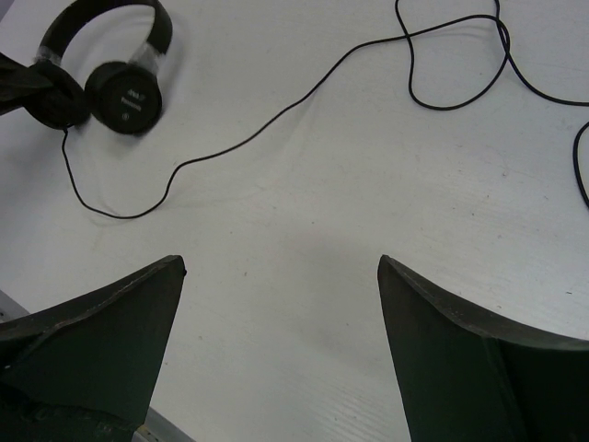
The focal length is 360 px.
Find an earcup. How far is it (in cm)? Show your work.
Pixel: (60, 108)
Edges: (34, 117), (73, 79)
Size in the image = √((73 − 34)² + (117 − 79)²) = 54 px
Physical size ≈ 5.9 cm
Depth = focal length × physical size ÷ size in the image = 360 × 5.9 ÷ 54 = 39.3 cm
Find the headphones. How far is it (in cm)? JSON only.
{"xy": [121, 94], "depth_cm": 35.7}
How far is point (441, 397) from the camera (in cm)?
9.0
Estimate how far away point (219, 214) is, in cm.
33.5
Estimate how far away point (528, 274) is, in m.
0.244
